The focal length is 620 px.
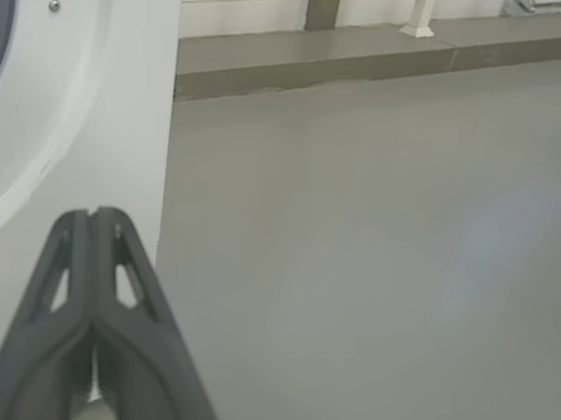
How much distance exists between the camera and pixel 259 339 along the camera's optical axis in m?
0.79

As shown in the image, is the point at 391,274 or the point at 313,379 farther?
the point at 391,274

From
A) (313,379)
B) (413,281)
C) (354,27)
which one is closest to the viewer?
(313,379)

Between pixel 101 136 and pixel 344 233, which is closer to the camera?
pixel 101 136

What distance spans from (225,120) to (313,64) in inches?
13.01

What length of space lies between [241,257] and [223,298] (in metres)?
0.09

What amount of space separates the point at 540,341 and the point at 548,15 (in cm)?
145.1

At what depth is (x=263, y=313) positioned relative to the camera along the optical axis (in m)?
0.83

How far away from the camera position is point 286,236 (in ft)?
3.21

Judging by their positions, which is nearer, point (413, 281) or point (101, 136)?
point (101, 136)

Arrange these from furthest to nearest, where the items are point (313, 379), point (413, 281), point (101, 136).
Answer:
point (413, 281) > point (313, 379) > point (101, 136)

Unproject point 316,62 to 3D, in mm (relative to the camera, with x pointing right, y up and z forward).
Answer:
(85, 344, 1510)

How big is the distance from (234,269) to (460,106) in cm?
84.6

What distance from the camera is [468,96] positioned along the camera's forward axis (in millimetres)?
1591

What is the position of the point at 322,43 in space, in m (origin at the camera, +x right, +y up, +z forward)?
(0.107, 0.417, 1.617)

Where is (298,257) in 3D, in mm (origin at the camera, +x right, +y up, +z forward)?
(21, -67, 940)

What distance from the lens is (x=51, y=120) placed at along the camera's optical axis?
44.6 cm

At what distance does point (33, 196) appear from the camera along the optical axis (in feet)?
1.50

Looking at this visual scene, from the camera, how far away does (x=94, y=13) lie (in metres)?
0.42

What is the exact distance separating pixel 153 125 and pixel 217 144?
708 millimetres

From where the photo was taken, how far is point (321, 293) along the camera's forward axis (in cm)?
88.7

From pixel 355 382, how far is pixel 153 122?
16.33 inches

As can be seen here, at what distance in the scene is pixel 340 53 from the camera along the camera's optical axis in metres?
1.56
